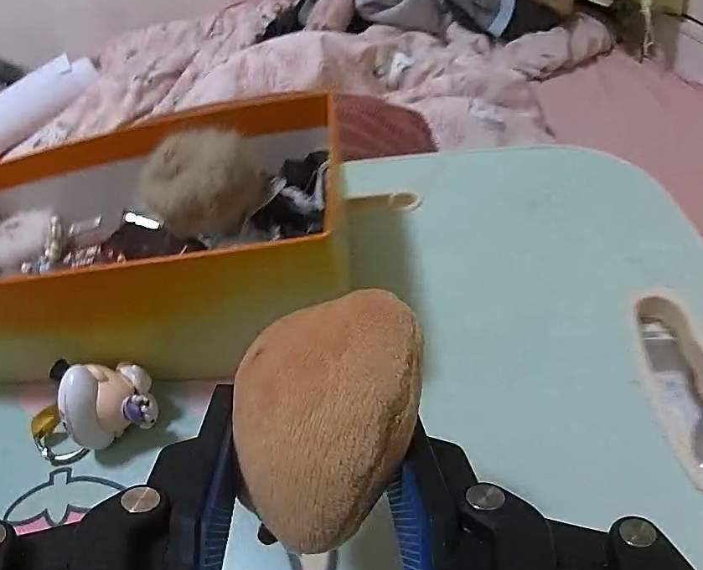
Between the orange box seen at x=142, y=304 and the brown plush toy seen at x=331, y=418, what's closest to the camera?
A) the orange box
B) the brown plush toy
B)

Distance of the orange box seen at x=142, y=304 relative to the brown plush toy seen at x=331, y=418?
A) 0.208 m
B) 0.111 m
C) 0.059 m
B)

Could you tell me how far apart pixel x=629, y=248 and pixel x=676, y=305 really are?
A) 0.043 m
B) 0.023 m
A)

How much distance lies between pixel x=588, y=446 and pixel x=266, y=435, point to point?
A) 0.128 m
B) 0.065 m
A)

